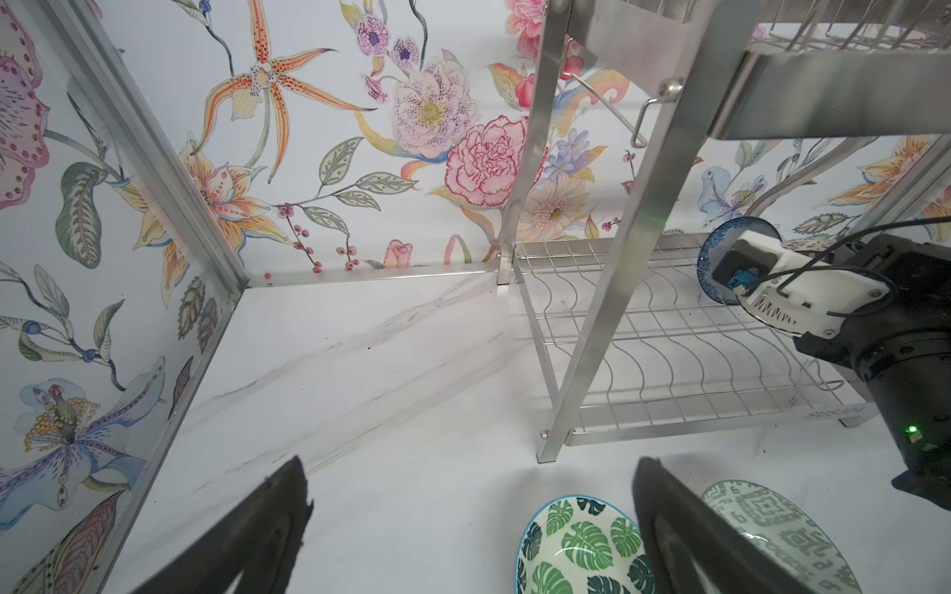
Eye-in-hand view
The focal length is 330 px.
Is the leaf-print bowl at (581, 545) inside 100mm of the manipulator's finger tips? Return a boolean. False
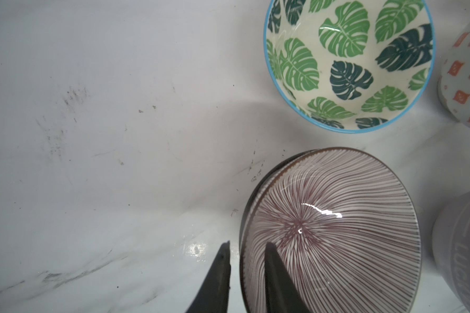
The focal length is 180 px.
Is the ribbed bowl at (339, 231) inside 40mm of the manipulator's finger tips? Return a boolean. False
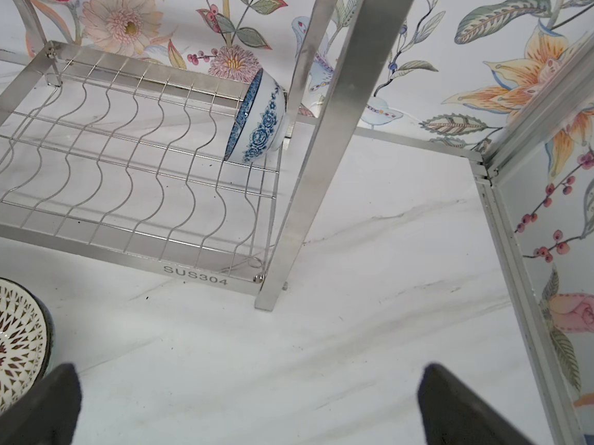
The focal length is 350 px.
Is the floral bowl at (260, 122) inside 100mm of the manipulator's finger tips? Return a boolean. False
